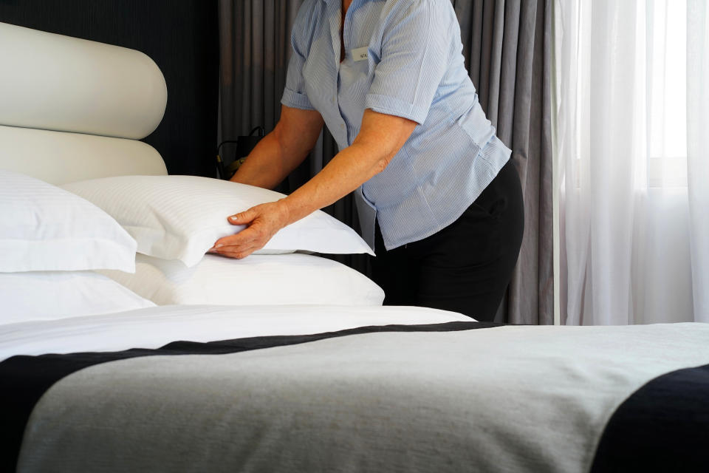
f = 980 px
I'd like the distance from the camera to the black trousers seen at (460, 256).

around 7.1 feet

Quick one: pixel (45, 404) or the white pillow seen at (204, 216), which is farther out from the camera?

the white pillow seen at (204, 216)

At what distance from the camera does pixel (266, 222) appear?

around 6.1 feet

